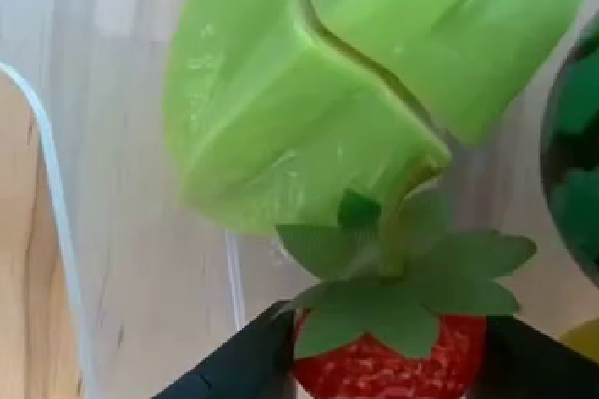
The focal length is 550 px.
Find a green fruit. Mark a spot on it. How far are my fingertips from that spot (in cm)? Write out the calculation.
Where the fingertips would meet: at (382, 324), depth ≈ 10.9 cm
Green fruit: at (369, 32), depth ≈ 7.7 cm
Forward = object depth − fingertip depth = 7.7 − 10.9 = -3.2 cm
Right of the fingertips ≈ -0.5 cm
Down from the fingertips ≈ -4.6 cm
Total distance = √(forward² + right² + down²) = √((-3.2)² + (-0.5)² + (-4.6)²) = 5.6 cm
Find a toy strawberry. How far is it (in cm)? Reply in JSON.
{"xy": [388, 349], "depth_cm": 8.3}
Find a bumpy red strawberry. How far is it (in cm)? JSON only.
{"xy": [393, 394], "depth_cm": 8.4}
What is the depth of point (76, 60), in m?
0.130
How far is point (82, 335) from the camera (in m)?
0.135
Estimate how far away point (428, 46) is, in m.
0.079
